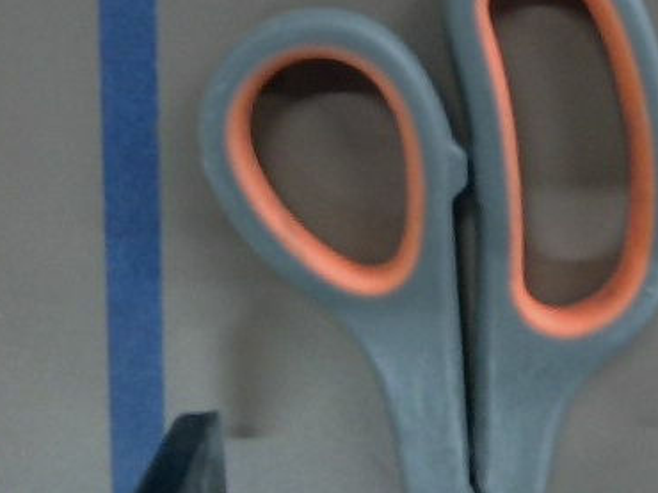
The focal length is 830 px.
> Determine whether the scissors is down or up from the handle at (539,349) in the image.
down
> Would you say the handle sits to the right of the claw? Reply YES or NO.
YES
